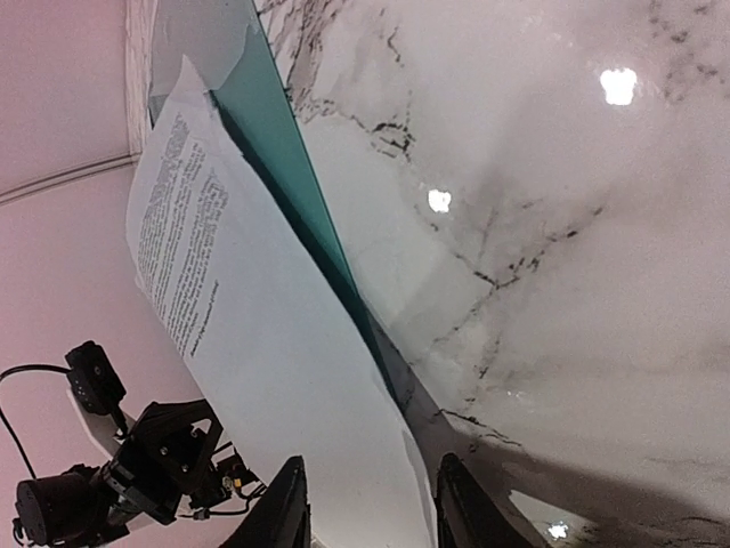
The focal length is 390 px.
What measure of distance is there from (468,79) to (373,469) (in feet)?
0.47

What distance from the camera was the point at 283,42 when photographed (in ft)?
0.34

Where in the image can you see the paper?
(285, 343)

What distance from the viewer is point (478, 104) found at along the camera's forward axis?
61 mm

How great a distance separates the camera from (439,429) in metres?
0.10

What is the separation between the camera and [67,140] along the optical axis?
2.219 ft

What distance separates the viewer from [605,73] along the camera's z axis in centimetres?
4.2

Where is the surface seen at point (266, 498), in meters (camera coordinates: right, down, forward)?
(-0.021, 0.048, 0.071)

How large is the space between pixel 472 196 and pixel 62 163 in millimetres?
1051

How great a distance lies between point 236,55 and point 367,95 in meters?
0.08

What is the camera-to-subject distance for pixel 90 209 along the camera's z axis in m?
0.80

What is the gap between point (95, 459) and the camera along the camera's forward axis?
0.66 metres

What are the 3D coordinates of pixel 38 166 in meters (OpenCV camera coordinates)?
(-0.795, -0.256, 0.683)

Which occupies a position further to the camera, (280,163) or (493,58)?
(280,163)

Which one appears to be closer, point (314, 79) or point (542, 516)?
point (542, 516)

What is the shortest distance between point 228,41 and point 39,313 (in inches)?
35.98

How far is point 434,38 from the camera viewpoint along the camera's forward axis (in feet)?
0.21

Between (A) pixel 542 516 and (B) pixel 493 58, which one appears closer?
(B) pixel 493 58
